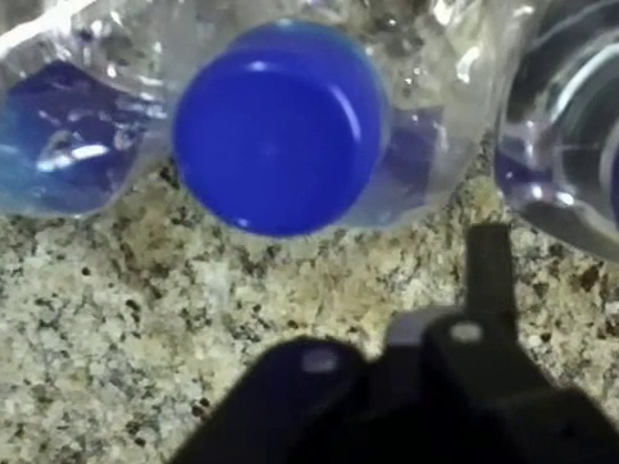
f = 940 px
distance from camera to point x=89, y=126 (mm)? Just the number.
192
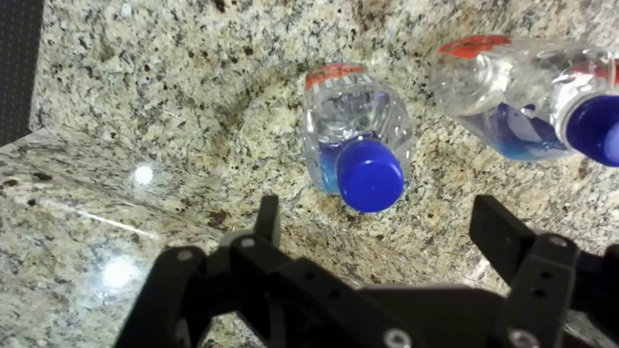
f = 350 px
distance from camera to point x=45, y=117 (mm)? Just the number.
328
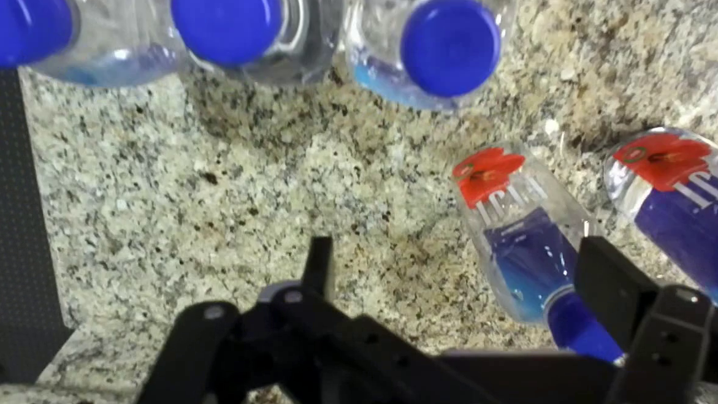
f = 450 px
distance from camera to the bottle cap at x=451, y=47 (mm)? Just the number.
132
